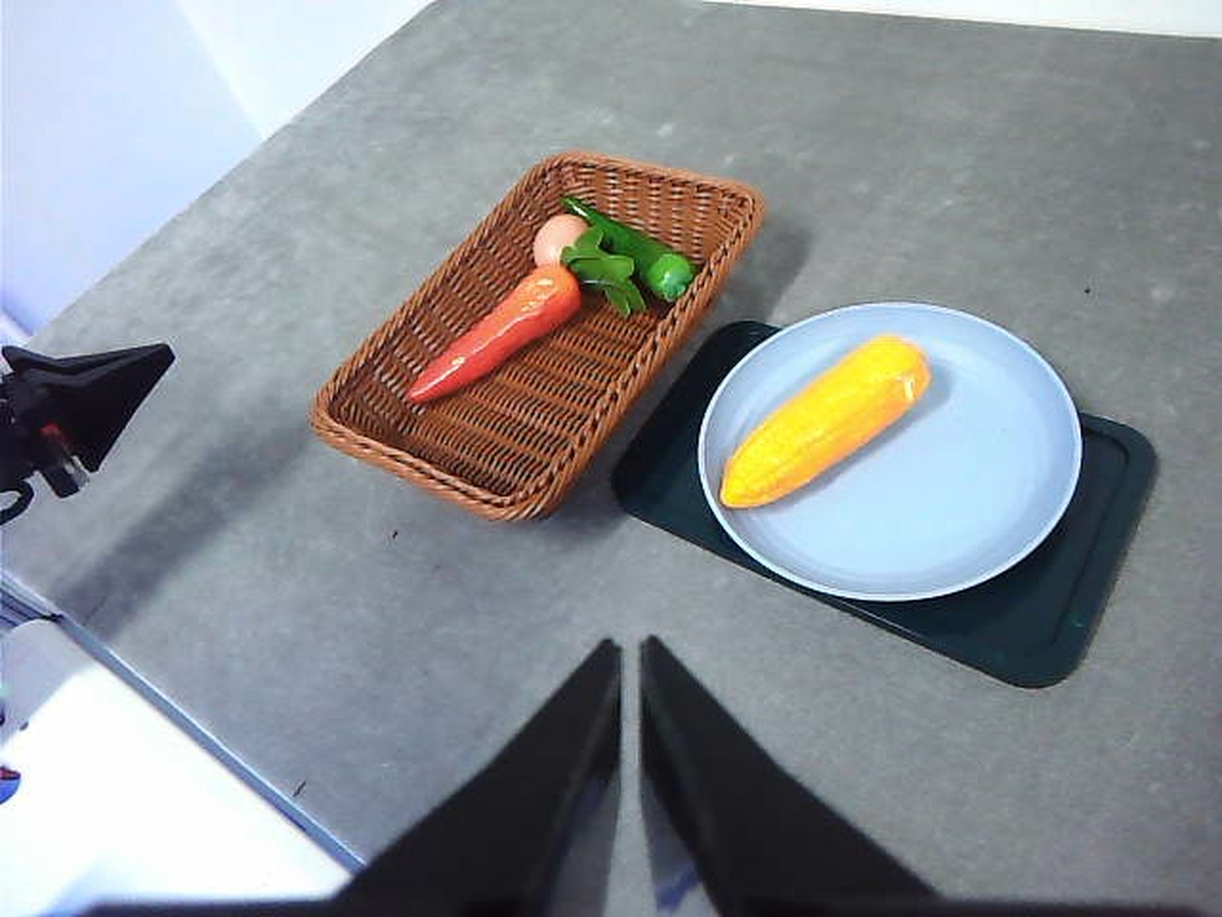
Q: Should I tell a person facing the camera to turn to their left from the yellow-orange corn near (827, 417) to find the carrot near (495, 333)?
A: no
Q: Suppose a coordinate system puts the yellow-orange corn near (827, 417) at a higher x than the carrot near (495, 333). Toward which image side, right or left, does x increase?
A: right
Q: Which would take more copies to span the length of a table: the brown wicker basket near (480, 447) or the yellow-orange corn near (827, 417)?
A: the yellow-orange corn
